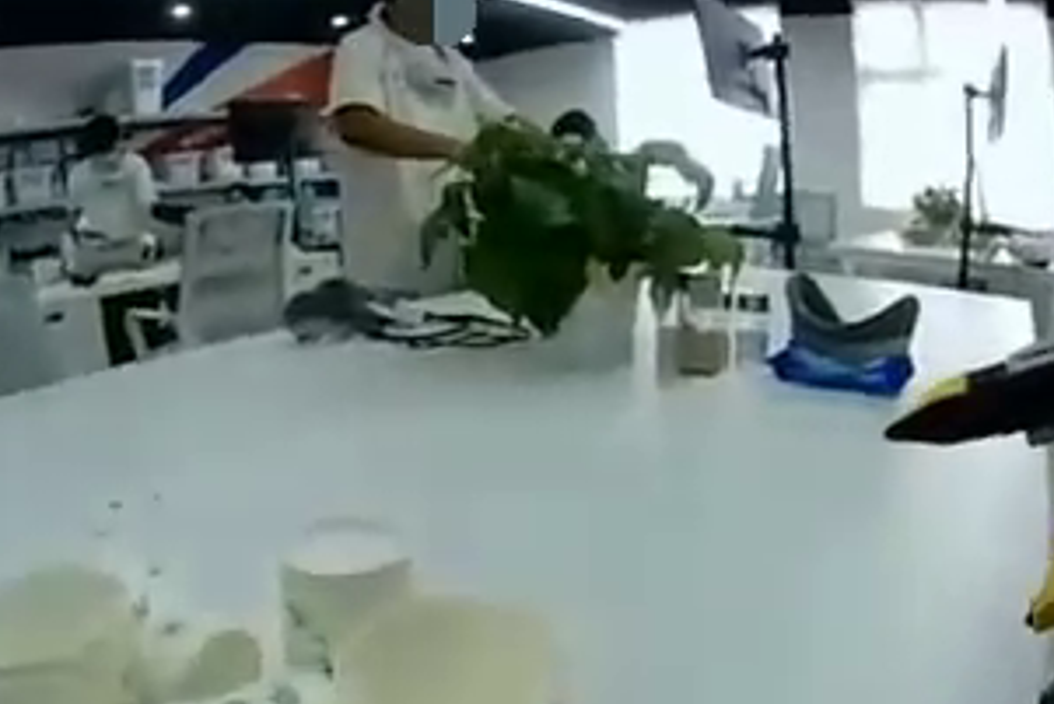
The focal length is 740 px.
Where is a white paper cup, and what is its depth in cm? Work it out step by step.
Pixel: (341, 572)
Endpoints: (285, 630), (389, 530)
Size in the image = √((389 - 285)² + (630 - 530)²) = 144 px
Actual size ≈ 6.0 cm
Depth = focal length · actual size / size in the image = 740 · 6.0 / 144 = 30.8 cm
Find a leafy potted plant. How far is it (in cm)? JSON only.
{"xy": [551, 222], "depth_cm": 80.1}
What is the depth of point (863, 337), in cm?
73.6
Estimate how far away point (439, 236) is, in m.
0.891
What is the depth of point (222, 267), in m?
2.459
